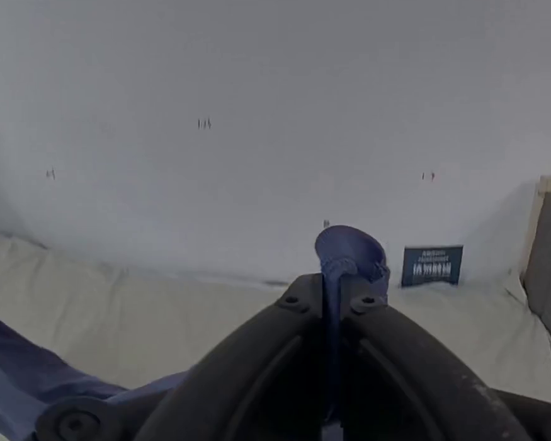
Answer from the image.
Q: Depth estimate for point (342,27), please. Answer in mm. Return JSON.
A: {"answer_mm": 771}
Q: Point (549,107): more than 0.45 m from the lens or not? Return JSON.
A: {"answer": true}
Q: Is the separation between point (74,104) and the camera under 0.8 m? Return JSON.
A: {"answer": false}
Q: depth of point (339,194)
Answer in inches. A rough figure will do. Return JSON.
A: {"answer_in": 38}
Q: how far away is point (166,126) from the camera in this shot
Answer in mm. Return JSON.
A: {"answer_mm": 979}
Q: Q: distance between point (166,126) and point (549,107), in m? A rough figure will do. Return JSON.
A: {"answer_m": 1.09}
